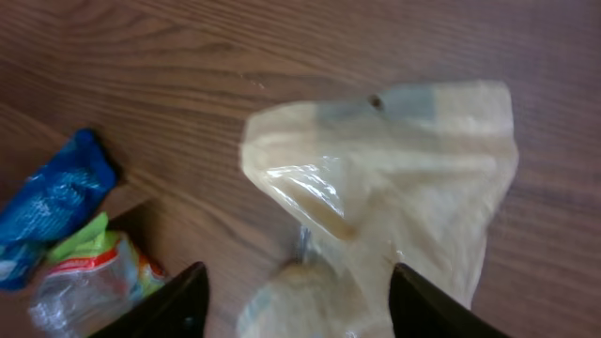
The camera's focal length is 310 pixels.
Query: how far left-right is the blue packet relative to the hand
I need it in m. Use signs: + is right.
Result: -0.197
Query: By how much should the gripper move forward to bring its tips level with the snack bag at <103, 276>, in m?
Result: 0.086
Query: So how far away from us is the blue packet in this picture, in m?
Result: 0.238
Query: Relative to my fingertips, how far to the side is the snack bag at <103, 276>, in m? Count right as positive.
Result: -0.135
